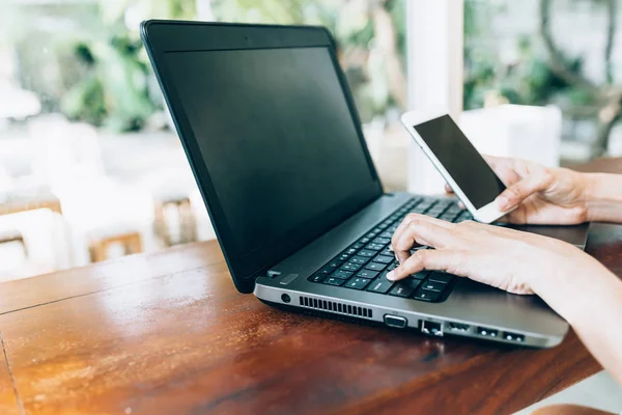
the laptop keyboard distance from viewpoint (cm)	71.7
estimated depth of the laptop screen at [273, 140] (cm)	77.8
